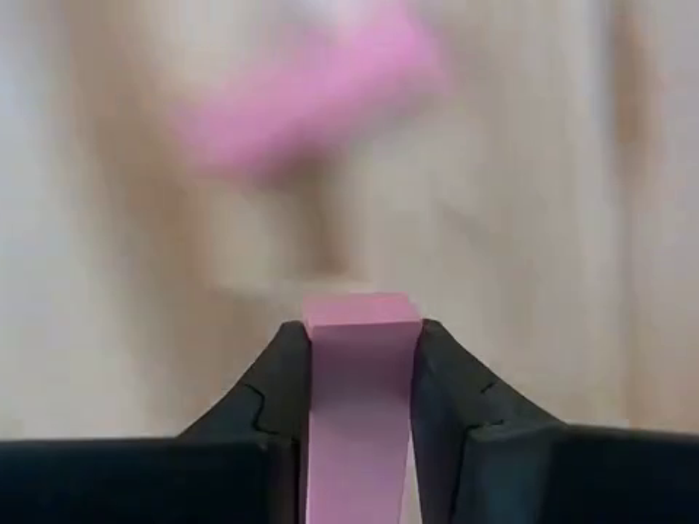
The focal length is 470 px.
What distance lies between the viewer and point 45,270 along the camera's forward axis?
0.488 feet

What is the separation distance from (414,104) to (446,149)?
0.059 ft

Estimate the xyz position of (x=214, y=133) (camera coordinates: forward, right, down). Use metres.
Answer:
(0.147, -0.043, -0.041)

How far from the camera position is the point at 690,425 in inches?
7.51

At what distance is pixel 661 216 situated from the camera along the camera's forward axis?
0.171 meters

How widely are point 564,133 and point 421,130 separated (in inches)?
1.86

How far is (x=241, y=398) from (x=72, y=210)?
0.114 meters

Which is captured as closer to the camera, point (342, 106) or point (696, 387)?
point (342, 106)

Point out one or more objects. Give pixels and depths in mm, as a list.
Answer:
- pink block (357, 393): 95 mm

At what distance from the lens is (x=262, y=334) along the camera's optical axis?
162 mm

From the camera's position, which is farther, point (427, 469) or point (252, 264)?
point (252, 264)

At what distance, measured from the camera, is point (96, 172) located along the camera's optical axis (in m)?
0.145

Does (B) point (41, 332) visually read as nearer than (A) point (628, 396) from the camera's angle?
Yes

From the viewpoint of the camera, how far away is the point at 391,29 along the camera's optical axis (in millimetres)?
147

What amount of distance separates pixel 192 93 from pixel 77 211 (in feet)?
0.176

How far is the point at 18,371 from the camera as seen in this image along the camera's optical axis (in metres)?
0.155

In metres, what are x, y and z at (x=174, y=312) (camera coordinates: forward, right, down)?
(0.157, -0.060, 0.017)

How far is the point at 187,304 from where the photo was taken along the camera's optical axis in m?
0.157
